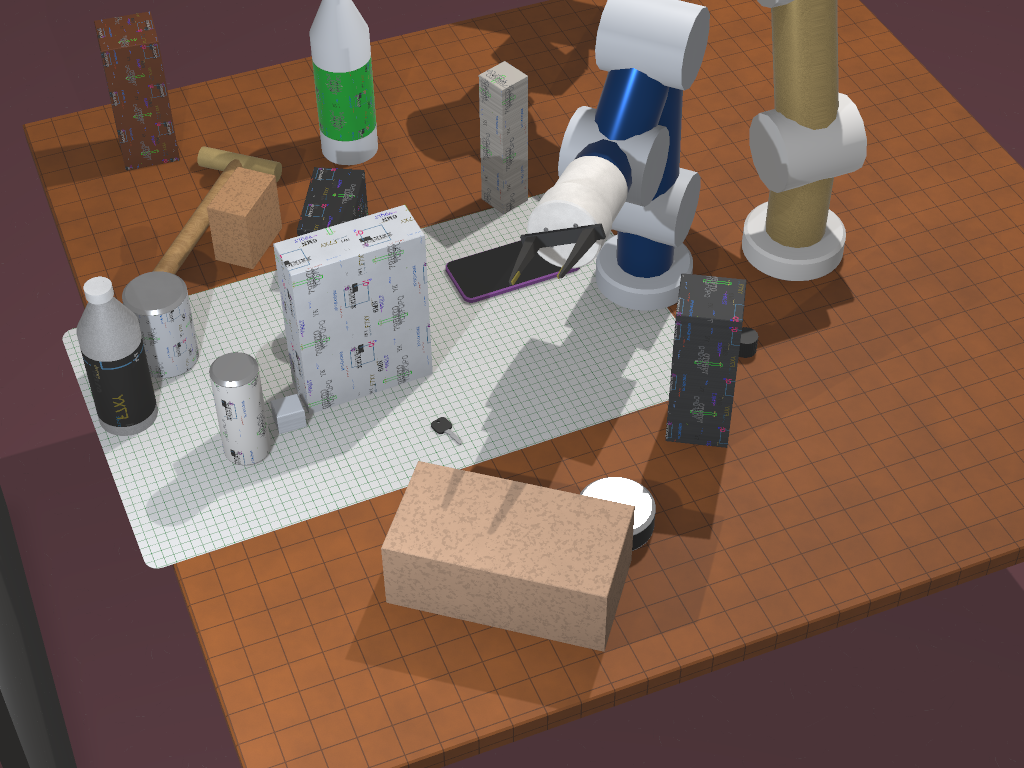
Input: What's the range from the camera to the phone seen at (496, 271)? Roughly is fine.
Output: around 7 ft
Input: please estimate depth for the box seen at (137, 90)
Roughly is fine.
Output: around 7 ft
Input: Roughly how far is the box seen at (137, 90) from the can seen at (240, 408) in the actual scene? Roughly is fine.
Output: around 2 ft
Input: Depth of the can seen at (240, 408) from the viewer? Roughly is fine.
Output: around 6 ft
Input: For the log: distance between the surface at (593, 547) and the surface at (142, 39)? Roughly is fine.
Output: around 3 ft
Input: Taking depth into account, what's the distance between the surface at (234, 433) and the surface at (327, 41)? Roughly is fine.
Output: around 2 ft
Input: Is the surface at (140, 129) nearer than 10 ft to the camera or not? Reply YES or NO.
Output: YES
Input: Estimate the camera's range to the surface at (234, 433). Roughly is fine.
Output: around 6 ft
